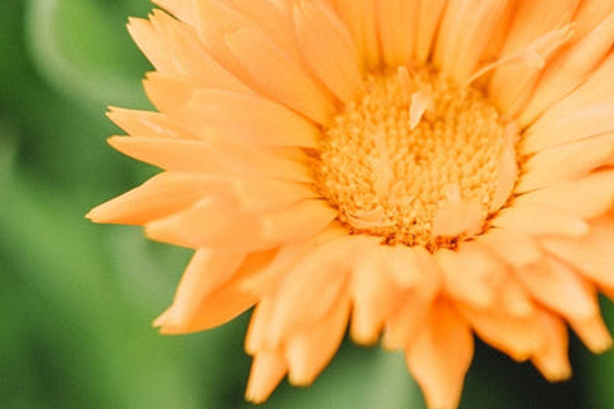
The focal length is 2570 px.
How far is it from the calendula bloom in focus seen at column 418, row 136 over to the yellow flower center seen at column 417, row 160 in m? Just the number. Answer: 0.002
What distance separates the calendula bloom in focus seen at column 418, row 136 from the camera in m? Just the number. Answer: 0.237
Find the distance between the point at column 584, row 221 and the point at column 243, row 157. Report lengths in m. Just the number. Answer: 0.030
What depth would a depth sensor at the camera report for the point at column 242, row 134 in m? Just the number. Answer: 0.219
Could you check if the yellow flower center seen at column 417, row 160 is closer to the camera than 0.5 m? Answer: Yes.
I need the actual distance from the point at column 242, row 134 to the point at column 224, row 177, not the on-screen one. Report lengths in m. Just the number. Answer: 0.006
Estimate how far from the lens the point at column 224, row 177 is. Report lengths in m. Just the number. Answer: 0.215
